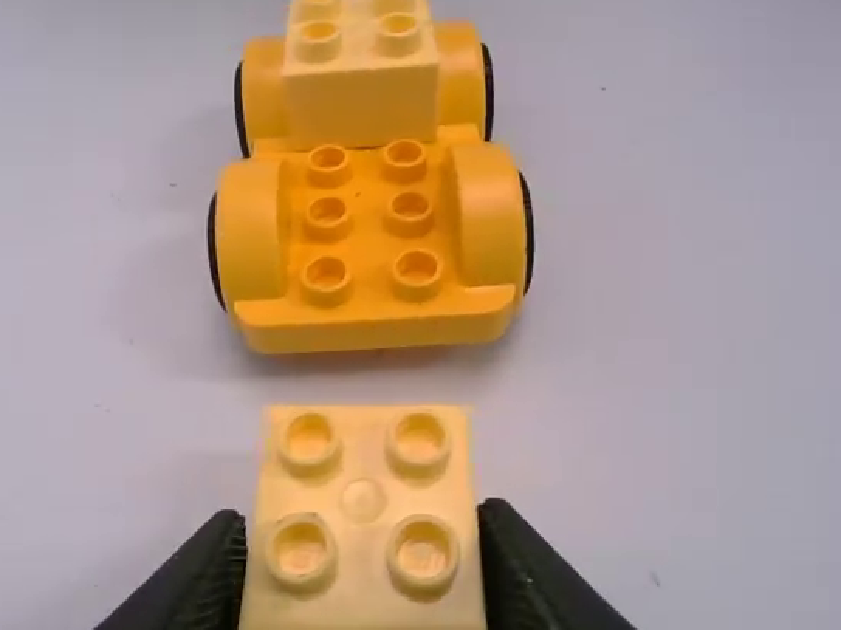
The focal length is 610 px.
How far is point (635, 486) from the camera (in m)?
0.11
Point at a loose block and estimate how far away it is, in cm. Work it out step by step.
Pixel: (363, 624)
Edges: (250, 544), (477, 544)
Span in the image = 477 - 250 = 227 px
True span ~ 3.1 cm
Depth = focal length * true span / span in the image = 610 * 3.1 / 227 = 8.3 cm
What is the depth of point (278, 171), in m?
0.12
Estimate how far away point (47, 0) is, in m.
0.23
